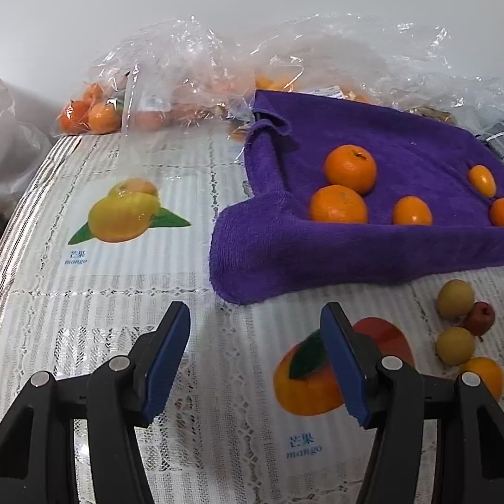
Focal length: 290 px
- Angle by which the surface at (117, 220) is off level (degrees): 1
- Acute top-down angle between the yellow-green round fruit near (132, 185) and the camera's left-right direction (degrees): 4
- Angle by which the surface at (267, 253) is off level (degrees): 64
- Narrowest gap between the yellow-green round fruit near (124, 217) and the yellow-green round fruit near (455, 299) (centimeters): 19.8
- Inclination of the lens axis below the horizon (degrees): 51
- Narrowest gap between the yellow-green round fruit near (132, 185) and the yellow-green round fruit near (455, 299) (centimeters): 21.1
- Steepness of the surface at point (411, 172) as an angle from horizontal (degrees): 0
